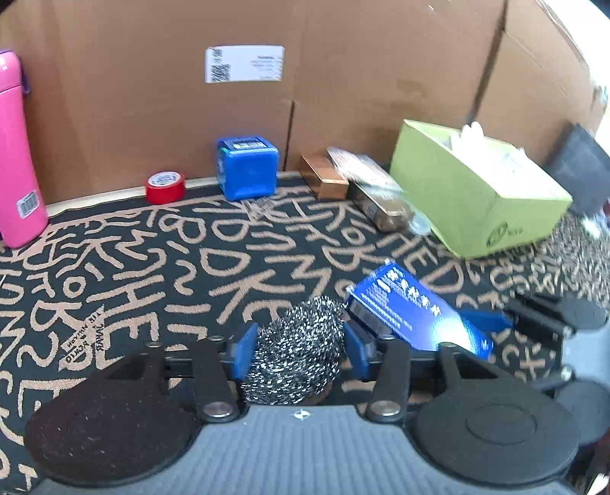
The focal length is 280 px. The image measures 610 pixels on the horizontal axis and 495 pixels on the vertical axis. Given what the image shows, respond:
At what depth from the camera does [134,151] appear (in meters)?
0.26

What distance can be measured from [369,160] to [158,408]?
0.36 m

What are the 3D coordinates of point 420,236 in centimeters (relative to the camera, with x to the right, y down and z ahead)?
(13.0, -2.2, 28.9)

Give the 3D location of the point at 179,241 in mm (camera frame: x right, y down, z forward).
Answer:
(-106, -13, 230)

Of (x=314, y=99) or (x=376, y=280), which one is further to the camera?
(x=314, y=99)

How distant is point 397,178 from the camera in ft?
1.15

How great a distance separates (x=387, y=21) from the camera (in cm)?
24.3

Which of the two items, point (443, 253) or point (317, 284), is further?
point (443, 253)

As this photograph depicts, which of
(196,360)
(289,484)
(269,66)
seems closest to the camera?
(289,484)

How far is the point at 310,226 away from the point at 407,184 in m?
0.15

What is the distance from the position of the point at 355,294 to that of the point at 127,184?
28.4 centimetres

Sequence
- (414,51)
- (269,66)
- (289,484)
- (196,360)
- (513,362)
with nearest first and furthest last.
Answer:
1. (289,484)
2. (196,360)
3. (513,362)
4. (269,66)
5. (414,51)

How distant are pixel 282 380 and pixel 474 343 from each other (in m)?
0.14

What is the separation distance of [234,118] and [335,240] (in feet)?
0.58

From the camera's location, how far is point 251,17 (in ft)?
0.67

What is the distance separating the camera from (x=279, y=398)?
0.389 feet

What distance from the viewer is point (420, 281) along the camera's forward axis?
23.8 centimetres

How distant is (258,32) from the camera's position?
219mm

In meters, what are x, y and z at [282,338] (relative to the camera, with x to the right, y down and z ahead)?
(-0.009, 0.040, 0.134)

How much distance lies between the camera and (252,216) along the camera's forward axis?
0.27 metres

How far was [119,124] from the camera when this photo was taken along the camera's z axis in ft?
0.76

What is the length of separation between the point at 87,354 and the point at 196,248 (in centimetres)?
12.6

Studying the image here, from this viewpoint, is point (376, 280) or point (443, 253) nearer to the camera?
point (376, 280)
